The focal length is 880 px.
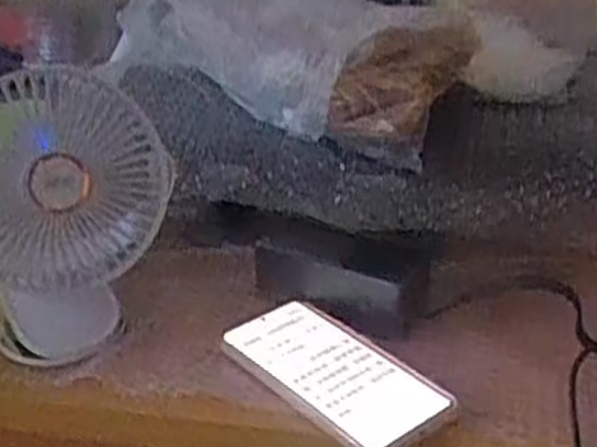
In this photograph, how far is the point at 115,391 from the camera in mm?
586

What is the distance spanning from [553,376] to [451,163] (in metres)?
0.174

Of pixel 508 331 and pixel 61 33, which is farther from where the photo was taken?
pixel 61 33

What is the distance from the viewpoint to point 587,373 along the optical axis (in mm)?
574

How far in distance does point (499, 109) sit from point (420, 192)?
0.296 feet

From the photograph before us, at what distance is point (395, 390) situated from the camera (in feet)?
1.919

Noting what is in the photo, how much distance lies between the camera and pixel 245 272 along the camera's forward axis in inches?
27.02

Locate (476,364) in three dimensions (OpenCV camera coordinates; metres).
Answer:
(0.127, 0.101, 0.628)

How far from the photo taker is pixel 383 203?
0.693 metres

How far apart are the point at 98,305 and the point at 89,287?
0.016m

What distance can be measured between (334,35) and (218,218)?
0.173 metres

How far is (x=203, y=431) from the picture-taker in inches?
22.64

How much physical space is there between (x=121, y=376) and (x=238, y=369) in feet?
0.261

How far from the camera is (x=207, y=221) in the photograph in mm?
709

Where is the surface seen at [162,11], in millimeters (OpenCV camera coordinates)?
(-123, -193, 793)

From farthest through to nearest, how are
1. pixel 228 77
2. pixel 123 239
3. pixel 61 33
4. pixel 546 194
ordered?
pixel 61 33 > pixel 228 77 > pixel 546 194 > pixel 123 239

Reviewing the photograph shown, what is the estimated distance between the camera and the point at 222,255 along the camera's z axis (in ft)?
2.326

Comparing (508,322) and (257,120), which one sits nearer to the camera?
(508,322)

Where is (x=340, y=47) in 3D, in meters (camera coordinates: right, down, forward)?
(0.032, -0.133, 0.659)

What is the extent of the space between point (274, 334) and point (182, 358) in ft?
0.222

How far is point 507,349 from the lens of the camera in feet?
2.025

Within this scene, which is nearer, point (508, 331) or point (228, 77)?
point (508, 331)

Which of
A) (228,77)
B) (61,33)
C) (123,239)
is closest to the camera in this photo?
(123,239)
